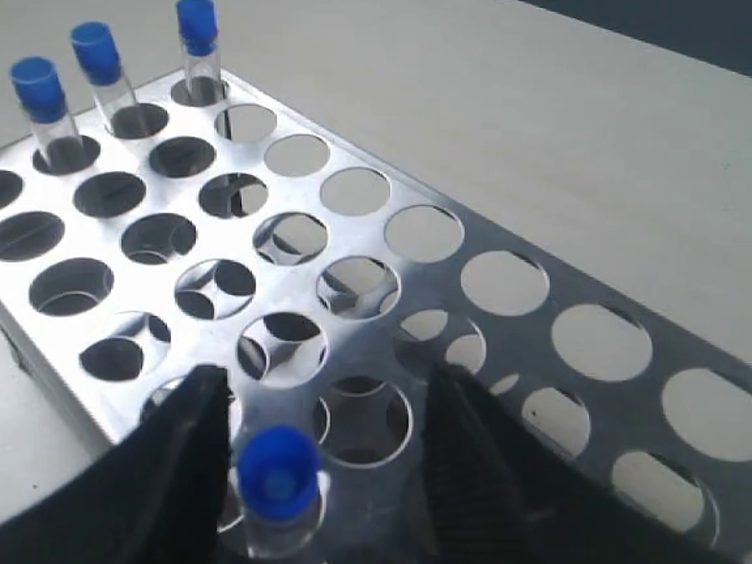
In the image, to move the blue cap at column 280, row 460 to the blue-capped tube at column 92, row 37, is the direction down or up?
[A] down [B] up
B
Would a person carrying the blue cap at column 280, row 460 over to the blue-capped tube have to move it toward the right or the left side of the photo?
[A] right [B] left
B
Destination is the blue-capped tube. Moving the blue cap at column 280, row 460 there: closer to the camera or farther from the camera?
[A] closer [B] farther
B
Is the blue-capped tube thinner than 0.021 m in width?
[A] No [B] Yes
B
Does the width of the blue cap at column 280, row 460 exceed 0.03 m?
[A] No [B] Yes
A
